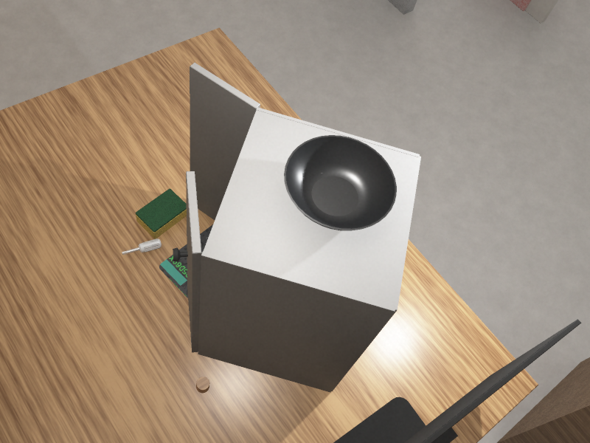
Question: From this vantage point, how far off is the screwdriver at <146, 246>, in meters? Tell me briefly.
Answer: Roughly 1.35 metres from the viewpoint.

Question: Distance from the sponge at <161, 213> to the bowl at <340, 182>, in meters? Tell me briefly.
Answer: 0.57 metres

Question: distance from camera to the cylinder at <203, 385>, in meters? Answer in a sentence.
Answer: Its depth is about 1.20 metres.

Question: Could you estimate how far pixel <253, 361> is from the camera, in meters? Answer in a sentence.
Answer: It's about 1.21 metres away.

Question: The sponge at <161, 213> or the bowl at <340, 182>: which one is farther away from the camera? Answer in a sentence.
Answer: It would be the sponge.

Question: How far does pixel <81, 294> lie from the point of view of this shot, in meters? Tell me briefly.
Answer: 1.29 metres, roughly.

Question: Can you tell if pixel <165, 398> is closer to the camera than pixel <316, 255>?
Answer: no

Question: Looking at this photo, what's the depth of pixel <562, 273>, in meters? Tell me briefly.
Answer: Roughly 2.57 metres.

